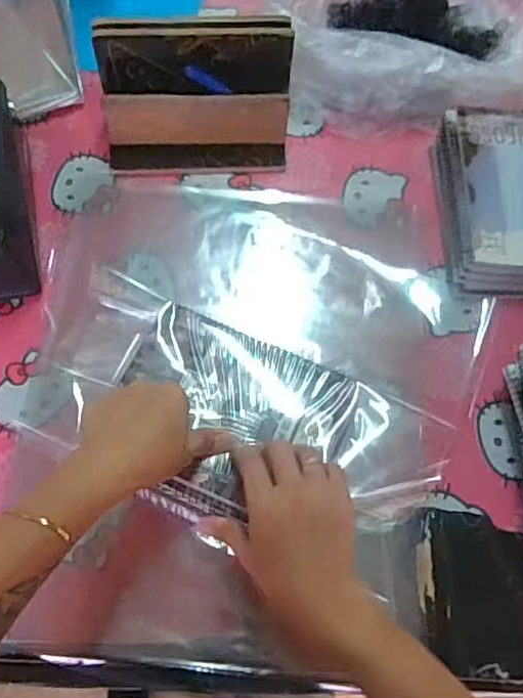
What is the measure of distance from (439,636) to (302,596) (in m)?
0.174

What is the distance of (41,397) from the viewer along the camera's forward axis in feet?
1.939

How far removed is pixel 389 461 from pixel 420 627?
14.7cm

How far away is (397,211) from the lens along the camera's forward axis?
0.709 meters

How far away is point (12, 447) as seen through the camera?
1.854ft

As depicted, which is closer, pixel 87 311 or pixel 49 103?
pixel 87 311

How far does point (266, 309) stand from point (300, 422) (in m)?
0.161

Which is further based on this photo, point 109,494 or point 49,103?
point 49,103

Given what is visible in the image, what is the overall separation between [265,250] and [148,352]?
0.656 ft

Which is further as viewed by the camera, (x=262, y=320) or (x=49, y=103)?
(x=49, y=103)

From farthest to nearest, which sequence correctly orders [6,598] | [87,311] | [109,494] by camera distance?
1. [87,311]
2. [109,494]
3. [6,598]

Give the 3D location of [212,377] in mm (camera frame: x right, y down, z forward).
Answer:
(-44, 26, 547)

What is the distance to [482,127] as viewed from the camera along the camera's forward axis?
0.704 metres

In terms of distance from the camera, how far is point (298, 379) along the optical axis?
1.798 ft

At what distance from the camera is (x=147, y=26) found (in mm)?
643

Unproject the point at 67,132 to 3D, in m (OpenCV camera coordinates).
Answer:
(-0.225, -0.247, 0.731)

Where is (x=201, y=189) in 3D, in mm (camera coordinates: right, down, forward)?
(-68, -174, 702)

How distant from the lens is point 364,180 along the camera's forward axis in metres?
0.724

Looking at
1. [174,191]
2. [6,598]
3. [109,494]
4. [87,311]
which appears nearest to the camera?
[6,598]

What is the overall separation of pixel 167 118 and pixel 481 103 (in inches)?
14.25

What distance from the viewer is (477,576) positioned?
0.540 meters

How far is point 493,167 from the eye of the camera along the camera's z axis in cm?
68.0

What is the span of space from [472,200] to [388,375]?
199mm
